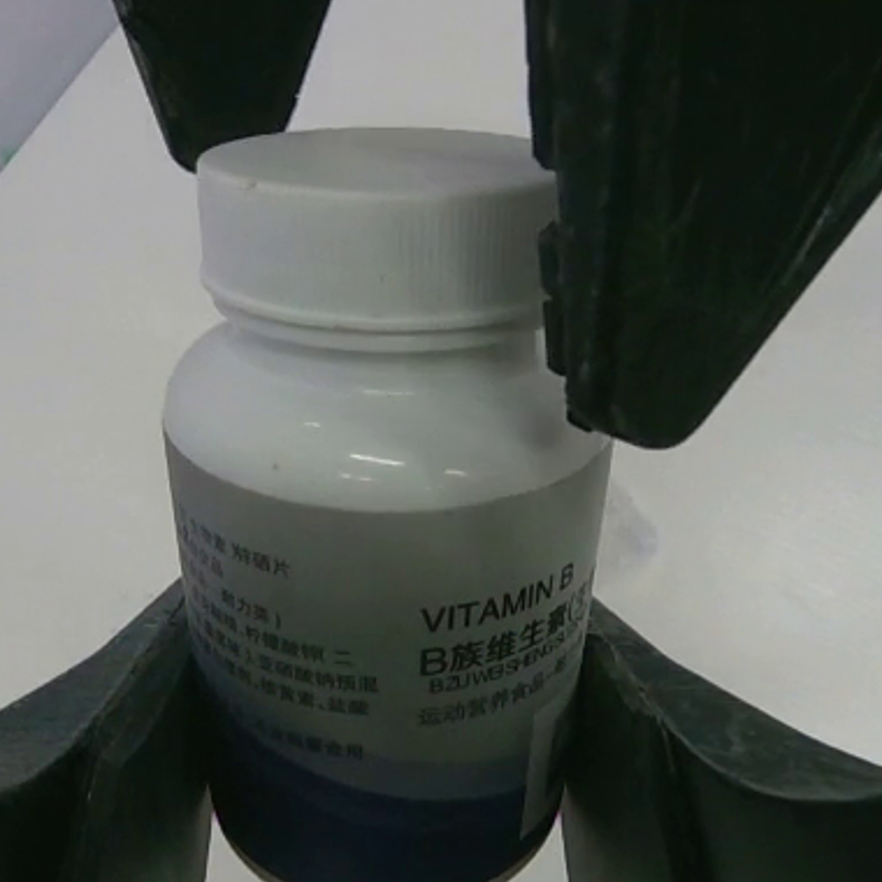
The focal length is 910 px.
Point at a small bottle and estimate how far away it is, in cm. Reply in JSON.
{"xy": [384, 476], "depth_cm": 8.1}
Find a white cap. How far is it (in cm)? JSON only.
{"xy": [367, 230], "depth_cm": 7.5}
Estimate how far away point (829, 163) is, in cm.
6.3
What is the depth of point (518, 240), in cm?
7.9
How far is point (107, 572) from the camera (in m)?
0.477
